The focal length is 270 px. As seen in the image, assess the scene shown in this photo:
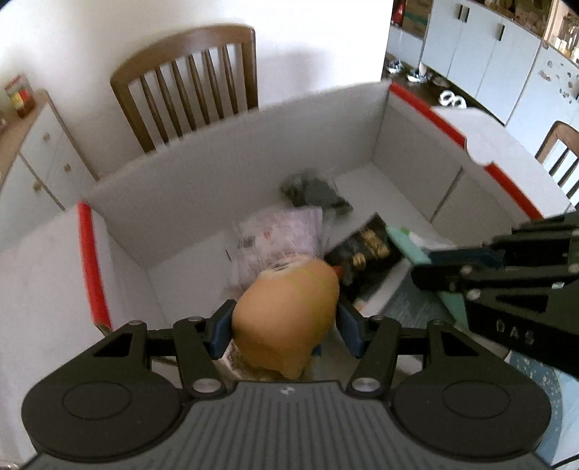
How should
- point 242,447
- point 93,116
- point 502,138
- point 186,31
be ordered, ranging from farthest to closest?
point 93,116, point 186,31, point 502,138, point 242,447

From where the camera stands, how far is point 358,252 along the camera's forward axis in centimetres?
19.6

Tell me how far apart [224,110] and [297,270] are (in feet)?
2.937

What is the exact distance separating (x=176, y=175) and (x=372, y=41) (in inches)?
44.46

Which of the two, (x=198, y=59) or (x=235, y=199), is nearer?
(x=235, y=199)

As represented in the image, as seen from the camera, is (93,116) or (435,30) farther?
(435,30)

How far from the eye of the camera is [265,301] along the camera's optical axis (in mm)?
120

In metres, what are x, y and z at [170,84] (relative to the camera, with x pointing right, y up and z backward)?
(-0.364, 0.490, -0.689)

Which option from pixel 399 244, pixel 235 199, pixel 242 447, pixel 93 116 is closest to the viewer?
pixel 242 447

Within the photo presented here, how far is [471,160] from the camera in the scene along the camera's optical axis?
17.4 cm

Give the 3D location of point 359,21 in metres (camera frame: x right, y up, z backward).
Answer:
(0.281, 0.850, -0.767)

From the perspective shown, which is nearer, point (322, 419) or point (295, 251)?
point (322, 419)

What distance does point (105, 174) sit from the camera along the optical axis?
87.0 cm

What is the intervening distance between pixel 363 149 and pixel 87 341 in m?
0.345

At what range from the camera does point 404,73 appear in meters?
2.035

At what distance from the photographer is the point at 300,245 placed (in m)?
0.191

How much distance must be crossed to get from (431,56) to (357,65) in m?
1.525

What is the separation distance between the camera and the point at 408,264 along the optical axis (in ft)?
0.639

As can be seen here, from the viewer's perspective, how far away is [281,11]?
2.157 ft

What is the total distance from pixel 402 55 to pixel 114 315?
2.928 metres

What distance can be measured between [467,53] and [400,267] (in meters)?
2.306

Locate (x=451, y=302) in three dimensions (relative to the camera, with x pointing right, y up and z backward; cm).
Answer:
(10.7, -4.0, -15.0)

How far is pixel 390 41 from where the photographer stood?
2.034 metres
